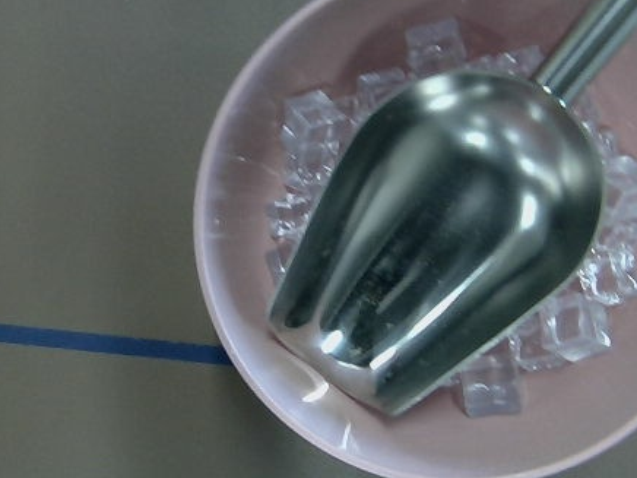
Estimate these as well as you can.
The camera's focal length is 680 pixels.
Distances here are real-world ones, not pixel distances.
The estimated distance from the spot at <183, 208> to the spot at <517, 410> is 19.1 cm.
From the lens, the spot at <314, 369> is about 29.4 cm away.
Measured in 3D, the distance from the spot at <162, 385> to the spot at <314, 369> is 10.4 cm.
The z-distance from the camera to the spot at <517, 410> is 30.0 cm.
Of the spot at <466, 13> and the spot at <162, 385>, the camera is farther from the spot at <162, 385>.
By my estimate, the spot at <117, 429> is 35.8 cm from the camera.
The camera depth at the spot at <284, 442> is 35.6 cm.
